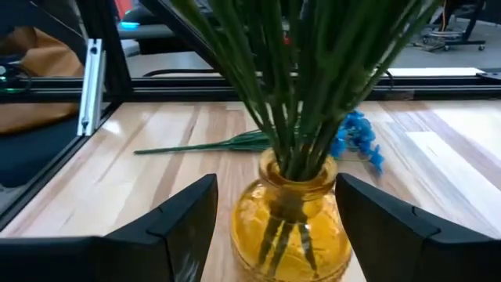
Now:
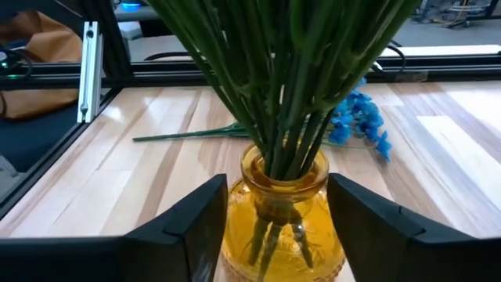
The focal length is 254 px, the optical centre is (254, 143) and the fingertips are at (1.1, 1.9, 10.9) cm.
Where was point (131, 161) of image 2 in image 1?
[132, 174]
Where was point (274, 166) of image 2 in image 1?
[289, 167]
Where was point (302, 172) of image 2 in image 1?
[314, 174]
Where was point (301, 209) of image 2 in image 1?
[312, 208]
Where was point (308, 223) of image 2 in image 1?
[314, 225]
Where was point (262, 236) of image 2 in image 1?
[274, 234]
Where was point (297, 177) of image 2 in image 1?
[309, 178]
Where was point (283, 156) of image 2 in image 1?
[298, 158]
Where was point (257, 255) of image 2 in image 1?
[266, 253]
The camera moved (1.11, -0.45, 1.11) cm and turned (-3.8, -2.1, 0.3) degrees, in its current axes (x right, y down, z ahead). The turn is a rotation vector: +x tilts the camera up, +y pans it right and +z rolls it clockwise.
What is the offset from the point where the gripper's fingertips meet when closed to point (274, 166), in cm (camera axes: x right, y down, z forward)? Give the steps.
Match in image 1: (289, 167)
Lens distortion: small
With the camera's turn undone = (289, 167) rotated by (3.8, 2.1, -0.3) degrees = (298, 150)
Parallax in x = 298 - 274 = 24 px
Pixels from centre = 298 - 254 = 44 px
Depth = (focal length · move right - pixels from centre · move ahead) / parallax = (254 · 1.11 - 44 · 1.11) / 24 = (281.94 - 48.84) / 24 = 233.1 / 24 = 9.7 cm
Right of the camera = (x - centre x) · depth / focal length = (274 - 254) · 9.7 / 254 = 0.8 cm
Down from the camera = (y - centre y) · depth / focal length = (166 - 143) · 9.7 / 254 = 0.9 cm
From the fingertips = (right, down, depth) - fingertips = (0.8, 0.9, 9.7) - (1.1, 1.9, 10.9) = (-0.3, -1.0, -1.2) cm
Between the fingers? maybe
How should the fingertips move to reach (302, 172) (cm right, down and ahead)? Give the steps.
Match in image 1: (314, 174)
Lens distortion: small
With the camera's turn undone = (314, 174) rotated by (3.8, 2.1, -0.3) degrees = (324, 157)
Parallax in x = 324 - 302 = 22 px
Pixels from centre = 324 - 254 = 70 px
Depth = (focal length · move right - pixels from centre · move ahead) / parallax = (254 · 1.11 - 70 · 1.11) / 22 = (281.94 - 77.7) / 22 = 204.24 / 22 = 9.3 cm
Right of the camera = (x - centre x) · depth / focal length = (302 - 254) · 9.3 / 254 = 1.8 cm
Down from the camera = (y - centre y) · depth / focal length = (172 - 143) · 9.3 / 254 = 1.1 cm
From the fingertips = (right, down, depth) - fingertips = (1.8, 1.1, 9.3) - (1.1, 1.9, 10.9) = (0.7, -0.8, -1.6) cm
Between the fingers? maybe
